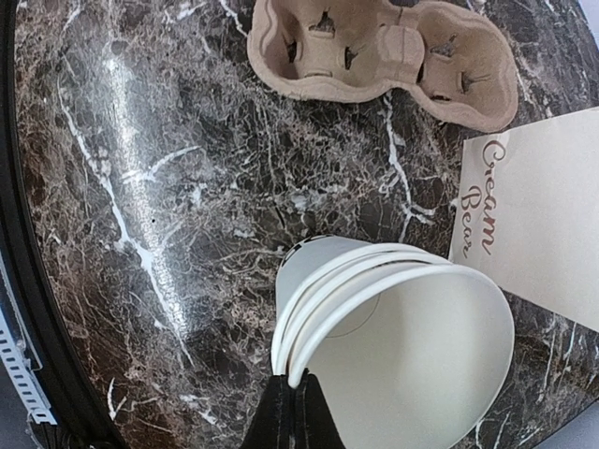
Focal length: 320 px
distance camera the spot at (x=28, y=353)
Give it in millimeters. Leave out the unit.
239
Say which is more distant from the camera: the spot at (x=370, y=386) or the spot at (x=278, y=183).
spot at (x=278, y=183)
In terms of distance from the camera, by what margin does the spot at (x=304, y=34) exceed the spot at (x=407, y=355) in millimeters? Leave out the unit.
89
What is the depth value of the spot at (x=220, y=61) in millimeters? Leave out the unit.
233
